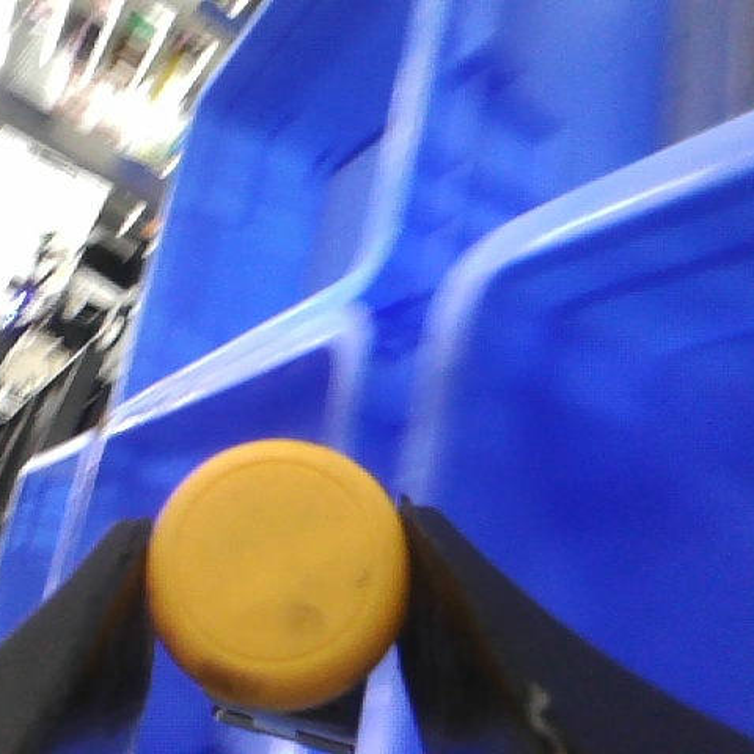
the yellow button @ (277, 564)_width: 3.2 centimeters
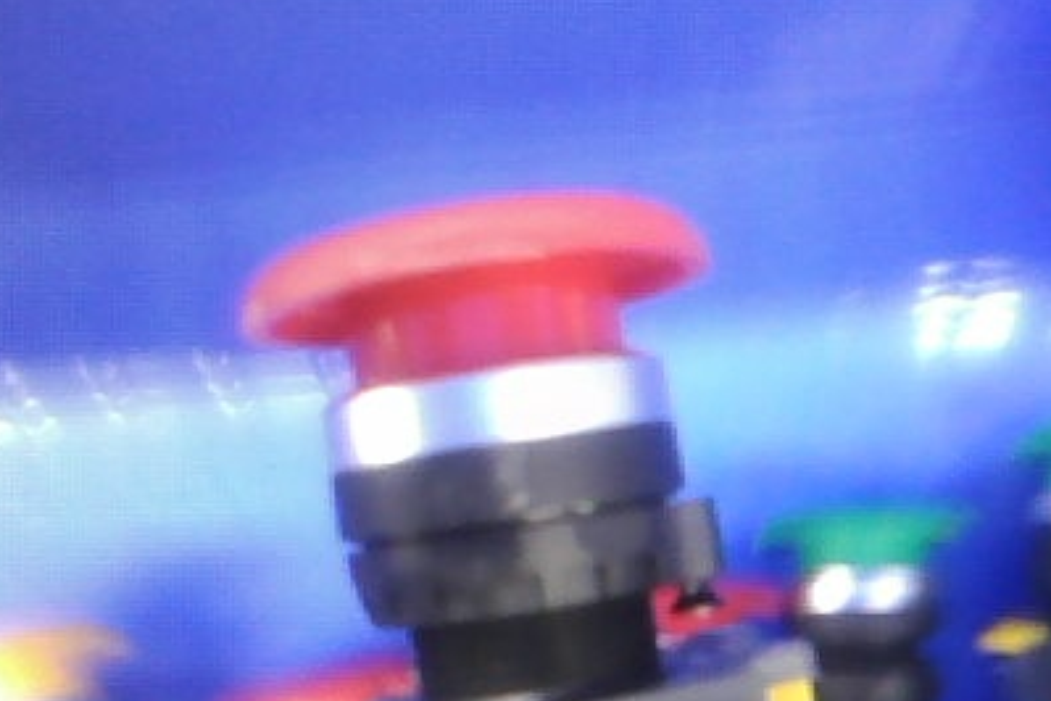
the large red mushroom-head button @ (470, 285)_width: 1.3 centimeters
